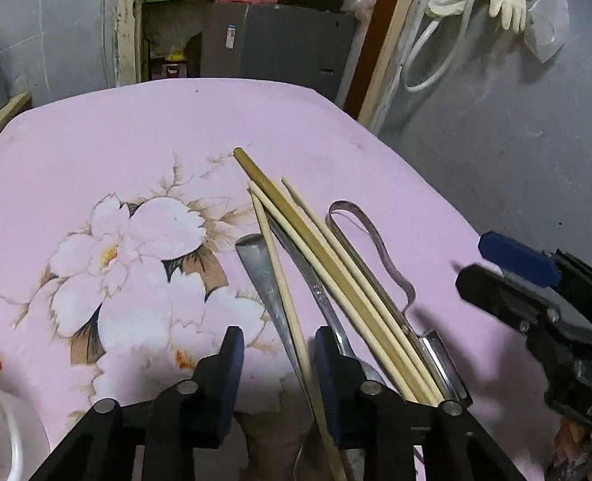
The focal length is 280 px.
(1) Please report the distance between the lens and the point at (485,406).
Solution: Maybe 11.7 centimetres.
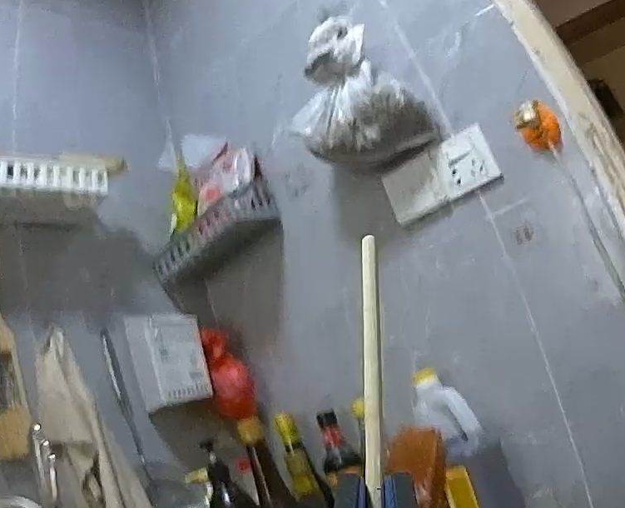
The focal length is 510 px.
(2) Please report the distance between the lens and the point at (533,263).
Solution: Maybe 63.6 centimetres.
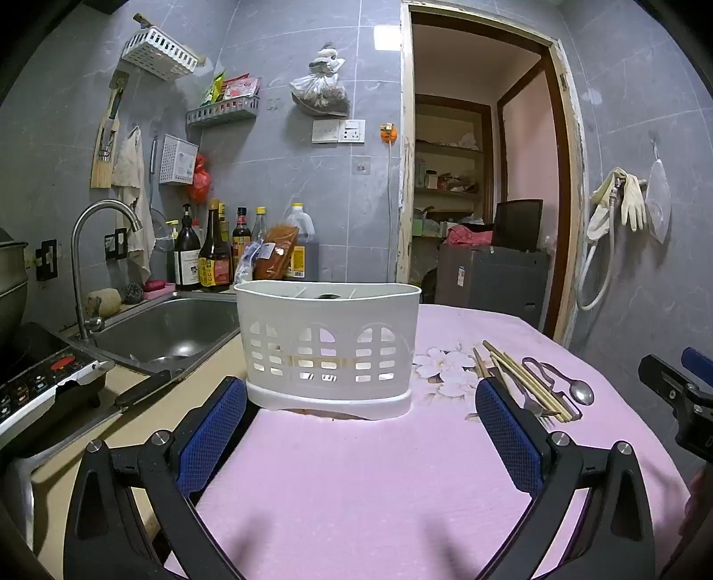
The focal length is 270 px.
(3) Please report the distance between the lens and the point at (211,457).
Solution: Maybe 7.3 centimetres.
